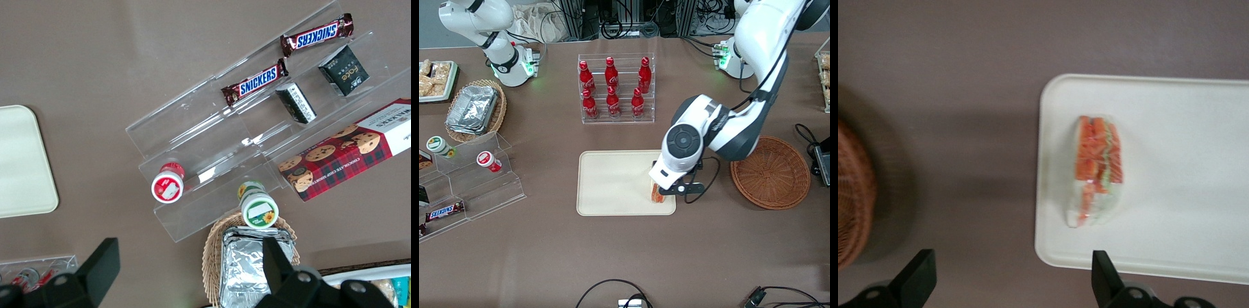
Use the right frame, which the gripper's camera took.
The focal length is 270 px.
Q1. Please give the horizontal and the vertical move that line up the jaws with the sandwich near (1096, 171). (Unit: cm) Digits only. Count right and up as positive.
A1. [+7.1, +3.3]

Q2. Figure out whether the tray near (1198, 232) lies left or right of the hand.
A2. right

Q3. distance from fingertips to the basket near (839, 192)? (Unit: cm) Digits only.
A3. 35.2

